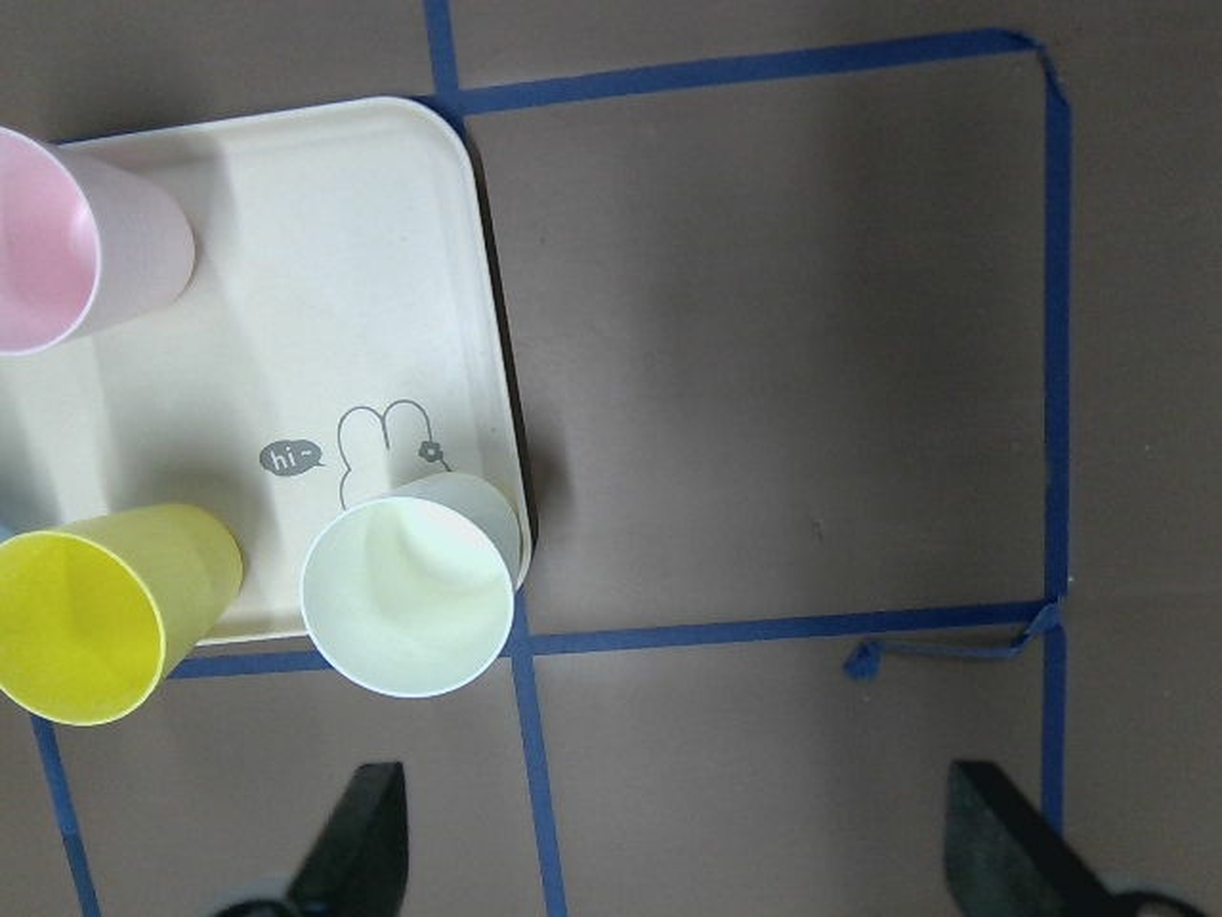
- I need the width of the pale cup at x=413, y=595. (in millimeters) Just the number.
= 79
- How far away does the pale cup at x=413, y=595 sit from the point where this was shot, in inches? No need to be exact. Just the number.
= 15
